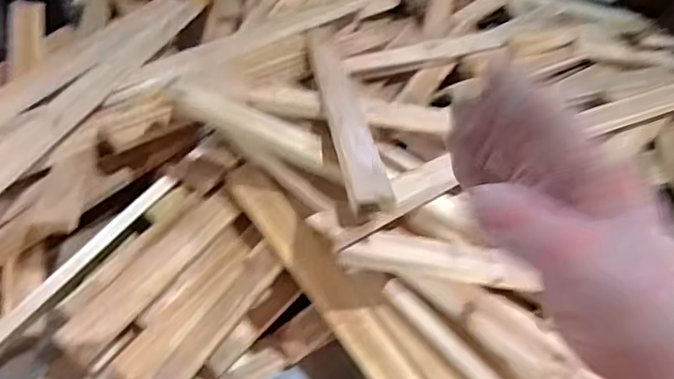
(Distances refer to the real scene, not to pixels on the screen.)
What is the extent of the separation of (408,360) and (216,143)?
368mm

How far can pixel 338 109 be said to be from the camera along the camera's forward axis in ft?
2.218

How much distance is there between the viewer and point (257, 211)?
2.231ft

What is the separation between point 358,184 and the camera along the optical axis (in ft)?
1.745

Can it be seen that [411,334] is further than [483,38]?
No

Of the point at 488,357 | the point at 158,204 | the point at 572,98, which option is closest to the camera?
the point at 488,357

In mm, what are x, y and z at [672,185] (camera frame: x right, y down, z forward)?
(537, -7, 916)

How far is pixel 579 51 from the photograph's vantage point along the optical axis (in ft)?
3.788

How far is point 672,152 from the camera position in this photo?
3.220 ft

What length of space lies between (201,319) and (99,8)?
704 millimetres

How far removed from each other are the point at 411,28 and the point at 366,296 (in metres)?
0.655

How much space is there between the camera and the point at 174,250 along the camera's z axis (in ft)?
2.148

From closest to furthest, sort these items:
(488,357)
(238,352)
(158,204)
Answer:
(488,357), (238,352), (158,204)

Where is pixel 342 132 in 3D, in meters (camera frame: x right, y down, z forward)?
(0.006, -0.064, 0.633)

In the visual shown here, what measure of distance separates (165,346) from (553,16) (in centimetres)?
112.6

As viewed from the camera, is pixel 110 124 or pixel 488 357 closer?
pixel 488 357

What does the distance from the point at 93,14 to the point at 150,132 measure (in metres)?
0.445

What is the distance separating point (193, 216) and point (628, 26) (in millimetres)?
1239

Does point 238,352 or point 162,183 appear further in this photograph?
point 162,183

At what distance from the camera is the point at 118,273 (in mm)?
621

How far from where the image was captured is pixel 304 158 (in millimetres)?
647

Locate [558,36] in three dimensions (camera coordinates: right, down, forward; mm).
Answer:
(449, -310, 1159)

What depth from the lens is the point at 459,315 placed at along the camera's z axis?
556mm
